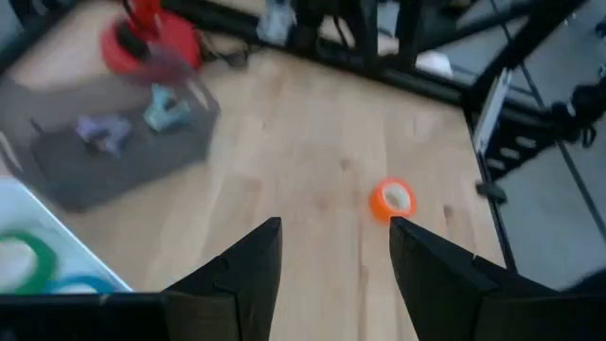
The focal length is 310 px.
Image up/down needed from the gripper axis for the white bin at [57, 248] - down
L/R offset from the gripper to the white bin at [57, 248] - left: 248 mm
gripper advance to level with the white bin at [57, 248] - 151 mm
